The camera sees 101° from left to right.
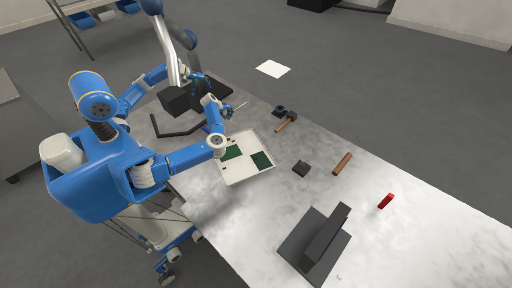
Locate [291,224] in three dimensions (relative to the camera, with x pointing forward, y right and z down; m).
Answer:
(1.054, 0.175, 0.397)

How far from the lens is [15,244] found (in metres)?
1.868

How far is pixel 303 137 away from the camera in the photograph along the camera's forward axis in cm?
141.1

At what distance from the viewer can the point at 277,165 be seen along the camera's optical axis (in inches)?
50.32

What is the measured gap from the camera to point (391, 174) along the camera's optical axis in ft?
3.973

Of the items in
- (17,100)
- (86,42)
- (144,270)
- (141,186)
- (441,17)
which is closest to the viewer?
(141,186)

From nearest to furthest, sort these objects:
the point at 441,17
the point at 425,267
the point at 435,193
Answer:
the point at 425,267 < the point at 435,193 < the point at 441,17

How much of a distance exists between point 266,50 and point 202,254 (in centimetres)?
343.9

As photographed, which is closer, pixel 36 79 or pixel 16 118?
pixel 16 118

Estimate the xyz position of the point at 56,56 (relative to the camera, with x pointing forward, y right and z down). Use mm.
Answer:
(4049, -3781, -1659)

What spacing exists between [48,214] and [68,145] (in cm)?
190.4

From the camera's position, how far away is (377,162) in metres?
1.266

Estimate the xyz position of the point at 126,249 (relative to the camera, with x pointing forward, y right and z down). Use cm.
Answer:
(180.8, -109.6, 89.3)

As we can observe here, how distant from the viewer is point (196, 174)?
1259mm

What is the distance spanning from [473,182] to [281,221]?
2.239m

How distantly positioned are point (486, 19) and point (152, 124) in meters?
5.322

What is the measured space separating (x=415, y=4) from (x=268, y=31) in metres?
2.782

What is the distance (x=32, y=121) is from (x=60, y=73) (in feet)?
7.151

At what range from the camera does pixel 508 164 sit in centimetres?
219.7

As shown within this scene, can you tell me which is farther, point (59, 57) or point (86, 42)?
point (86, 42)

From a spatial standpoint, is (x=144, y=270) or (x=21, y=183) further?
(x=21, y=183)

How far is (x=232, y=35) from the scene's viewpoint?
4.346 m

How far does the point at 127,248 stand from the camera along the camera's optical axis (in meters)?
1.813
